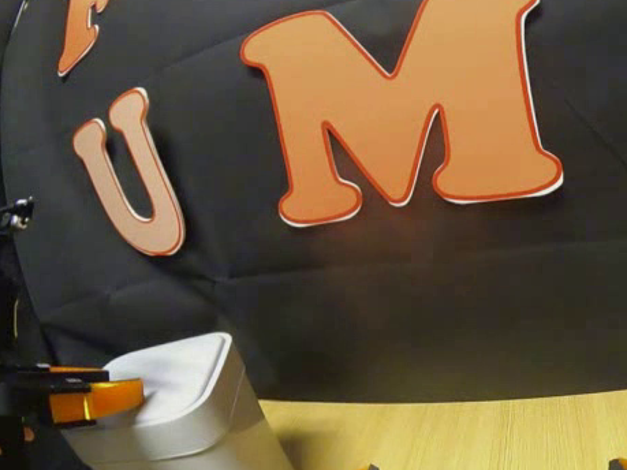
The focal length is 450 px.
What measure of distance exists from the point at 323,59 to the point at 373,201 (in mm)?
218

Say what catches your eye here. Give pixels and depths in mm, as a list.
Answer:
- garbage bin (190,459): 372 mm

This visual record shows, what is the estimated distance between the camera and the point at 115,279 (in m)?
0.82

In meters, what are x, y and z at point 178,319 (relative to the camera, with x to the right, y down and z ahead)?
(-0.266, 0.164, 0.793)

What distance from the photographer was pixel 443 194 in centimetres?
50.9

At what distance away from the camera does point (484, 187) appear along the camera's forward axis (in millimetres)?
483

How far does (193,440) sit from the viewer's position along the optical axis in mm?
373

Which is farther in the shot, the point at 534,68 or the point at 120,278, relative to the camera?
the point at 120,278

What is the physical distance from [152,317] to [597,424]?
815 millimetres

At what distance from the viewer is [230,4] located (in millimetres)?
549

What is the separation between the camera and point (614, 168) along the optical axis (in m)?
0.41

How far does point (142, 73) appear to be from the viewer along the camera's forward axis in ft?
2.04

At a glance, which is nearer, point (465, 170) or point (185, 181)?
point (465, 170)

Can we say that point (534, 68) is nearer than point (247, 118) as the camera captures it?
Yes

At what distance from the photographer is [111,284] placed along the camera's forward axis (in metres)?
0.83

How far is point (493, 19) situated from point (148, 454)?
2.050 feet

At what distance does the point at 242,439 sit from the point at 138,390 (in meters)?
0.13

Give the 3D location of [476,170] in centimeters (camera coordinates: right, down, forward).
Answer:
(18.3, -8.9, 47.9)
